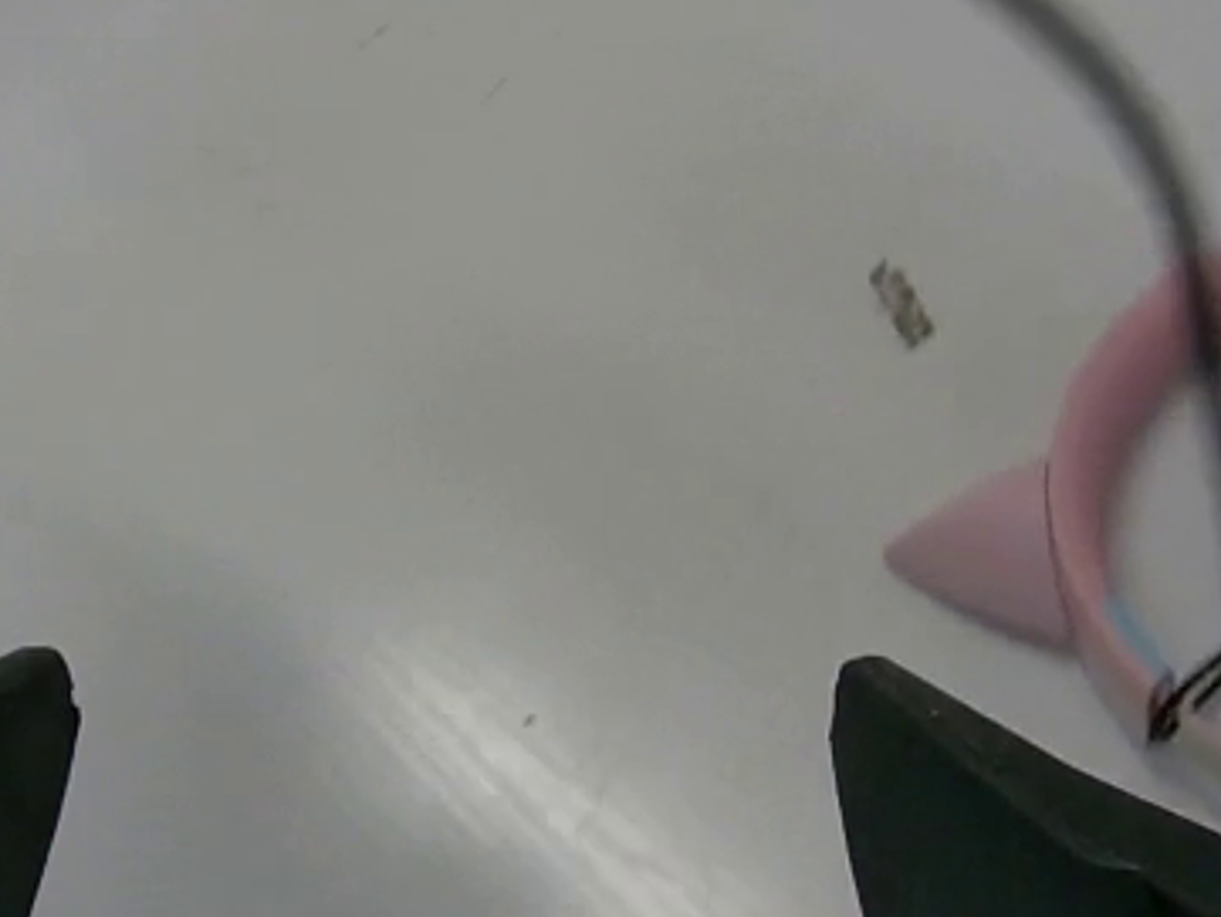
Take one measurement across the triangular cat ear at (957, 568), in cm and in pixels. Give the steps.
Real span: about 3.9 cm
Edges: (900, 578), (1050, 554)
Span in the image = sqrt((1050 - 900)^2 + (578 - 554)^2) = 152 px
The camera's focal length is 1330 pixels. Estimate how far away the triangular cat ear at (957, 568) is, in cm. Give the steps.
Depth = focal length * real span / span in the image = 1330 * 3.9 / 152 = 34.1 cm
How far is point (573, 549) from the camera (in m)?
0.38
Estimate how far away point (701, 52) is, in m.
0.46
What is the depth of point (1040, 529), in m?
0.32
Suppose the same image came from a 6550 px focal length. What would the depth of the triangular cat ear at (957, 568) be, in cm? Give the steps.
Depth = focal length * real span / span in the image = 6550 * 3.9 / 152 = 168.1 cm
